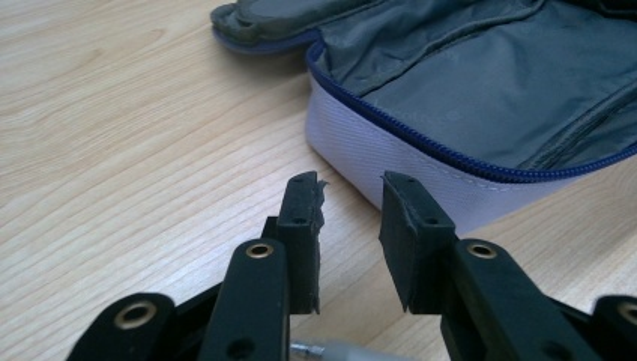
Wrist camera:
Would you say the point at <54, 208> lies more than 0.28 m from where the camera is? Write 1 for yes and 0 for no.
0
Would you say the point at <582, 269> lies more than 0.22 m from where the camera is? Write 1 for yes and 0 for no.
0
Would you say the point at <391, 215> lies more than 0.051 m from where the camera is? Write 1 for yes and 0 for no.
1
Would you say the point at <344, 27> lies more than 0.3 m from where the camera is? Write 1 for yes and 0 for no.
0
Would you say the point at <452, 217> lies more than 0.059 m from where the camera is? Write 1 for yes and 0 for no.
1
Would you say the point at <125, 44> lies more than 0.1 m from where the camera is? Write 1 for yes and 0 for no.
1
